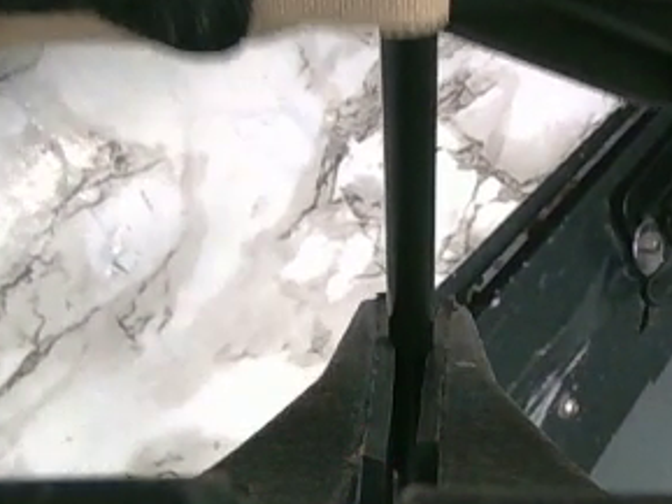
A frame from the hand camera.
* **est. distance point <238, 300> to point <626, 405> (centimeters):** 25.7
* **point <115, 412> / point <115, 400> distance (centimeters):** 0.3
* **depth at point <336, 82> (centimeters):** 31.8
